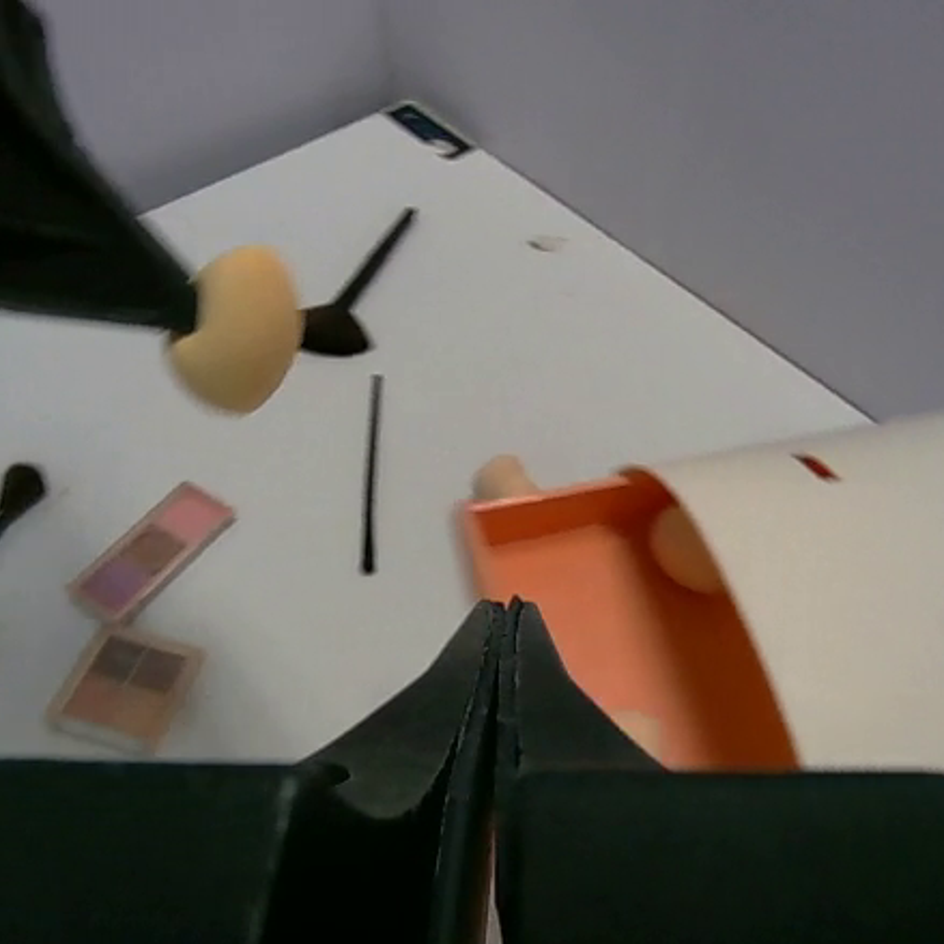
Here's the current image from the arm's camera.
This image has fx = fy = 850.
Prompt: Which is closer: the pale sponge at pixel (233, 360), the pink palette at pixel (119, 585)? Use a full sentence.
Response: Between the pale sponge at pixel (233, 360) and the pink palette at pixel (119, 585), the lens is nearest to the pale sponge.

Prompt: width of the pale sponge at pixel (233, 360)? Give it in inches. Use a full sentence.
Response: The width across the pale sponge at pixel (233, 360) works out to 1.2 inches.

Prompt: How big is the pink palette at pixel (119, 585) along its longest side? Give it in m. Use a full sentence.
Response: The real-world length of the pink palette at pixel (119, 585) comes to approximately 0.108 metres.

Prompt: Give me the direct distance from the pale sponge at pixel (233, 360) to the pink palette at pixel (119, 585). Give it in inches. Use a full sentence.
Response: The segment joining the pale sponge at pixel (233, 360) and the pink palette at pixel (119, 585) has a length of 13.5 inches.

